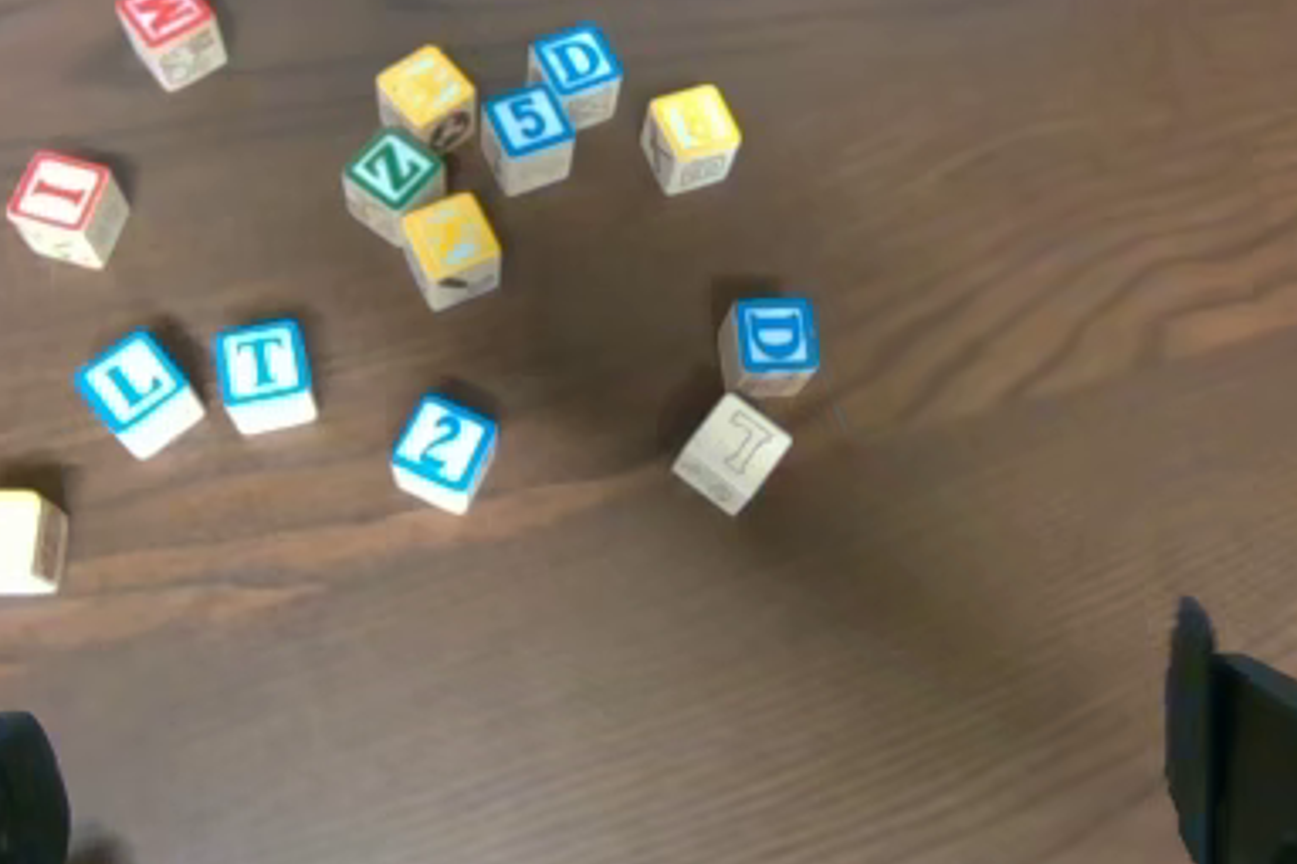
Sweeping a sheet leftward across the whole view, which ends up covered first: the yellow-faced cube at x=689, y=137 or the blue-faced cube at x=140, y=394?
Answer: the yellow-faced cube
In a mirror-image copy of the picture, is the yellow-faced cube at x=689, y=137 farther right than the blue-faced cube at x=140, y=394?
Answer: no
